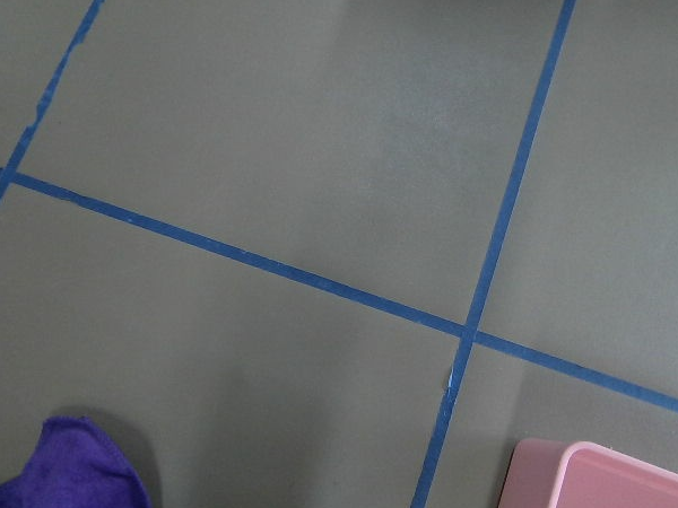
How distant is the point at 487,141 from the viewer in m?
0.447

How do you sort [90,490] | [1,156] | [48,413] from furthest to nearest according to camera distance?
[1,156]
[48,413]
[90,490]

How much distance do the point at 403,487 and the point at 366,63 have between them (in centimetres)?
35.1

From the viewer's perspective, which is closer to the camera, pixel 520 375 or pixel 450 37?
pixel 520 375

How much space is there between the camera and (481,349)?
0.411 m

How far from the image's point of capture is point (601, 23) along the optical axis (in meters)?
0.471

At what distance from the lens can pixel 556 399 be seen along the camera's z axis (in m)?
0.404

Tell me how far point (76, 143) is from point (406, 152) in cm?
27.9

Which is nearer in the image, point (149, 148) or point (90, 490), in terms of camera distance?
point (90, 490)

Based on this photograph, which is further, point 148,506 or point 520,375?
point 520,375

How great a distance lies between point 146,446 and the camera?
0.396 metres

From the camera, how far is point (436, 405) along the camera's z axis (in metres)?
0.402

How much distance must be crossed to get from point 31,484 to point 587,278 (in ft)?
1.474

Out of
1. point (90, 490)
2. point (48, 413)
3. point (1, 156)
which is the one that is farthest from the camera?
point (1, 156)

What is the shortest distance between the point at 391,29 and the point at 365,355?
0.942ft

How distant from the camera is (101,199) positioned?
1.424ft

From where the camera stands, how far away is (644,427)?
15.74 inches

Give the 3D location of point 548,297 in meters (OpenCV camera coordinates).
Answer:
(0.169, 0.035, 0.420)

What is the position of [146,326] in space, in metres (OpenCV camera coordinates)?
(-0.152, 0.058, 0.413)

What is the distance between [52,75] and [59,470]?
12.80 inches

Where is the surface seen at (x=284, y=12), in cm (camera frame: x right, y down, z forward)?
(-4.9, -21.6, 47.1)

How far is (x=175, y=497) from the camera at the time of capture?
1.278 feet

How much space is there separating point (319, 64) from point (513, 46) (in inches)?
6.85
